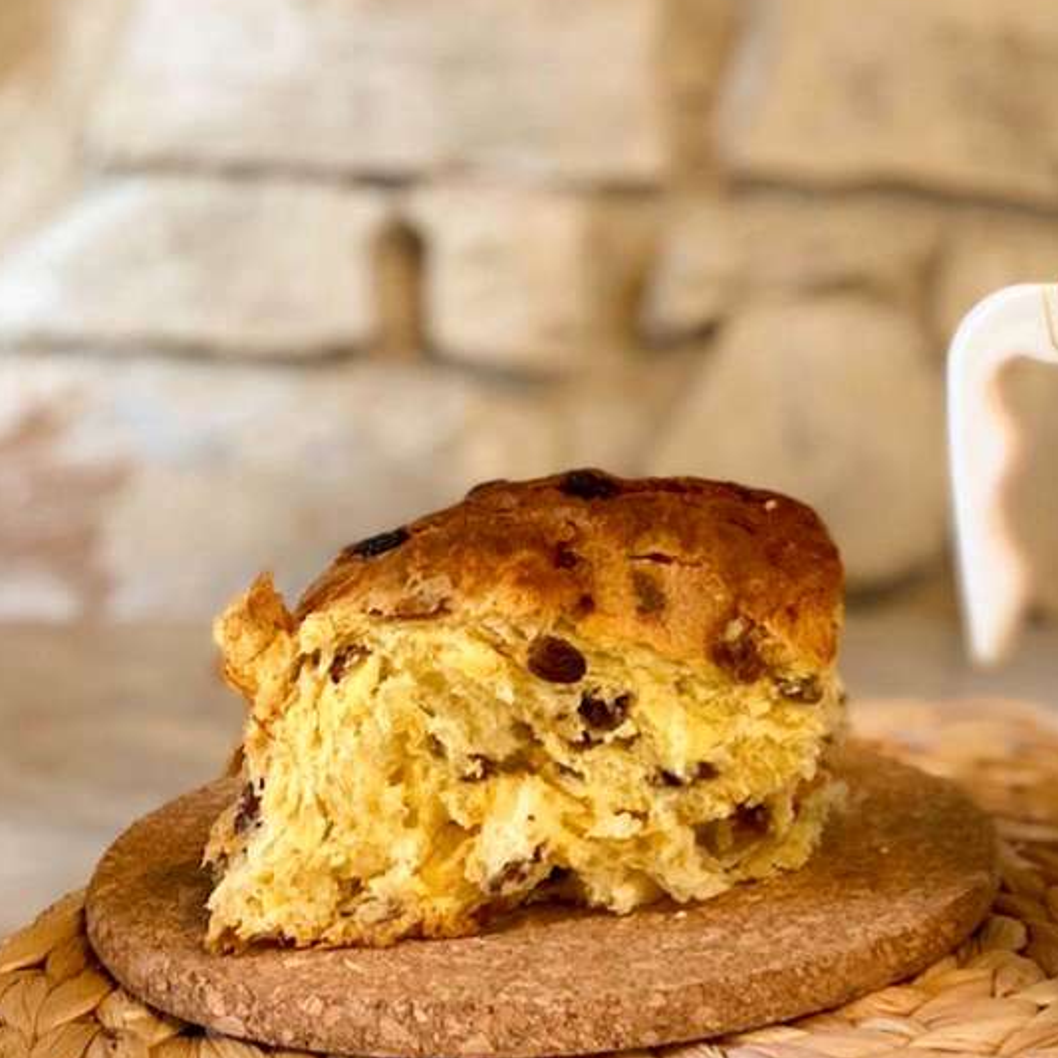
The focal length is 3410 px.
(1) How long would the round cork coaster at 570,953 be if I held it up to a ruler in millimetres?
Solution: 152
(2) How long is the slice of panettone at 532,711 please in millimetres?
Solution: 117
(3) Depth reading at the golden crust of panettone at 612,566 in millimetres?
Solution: 618
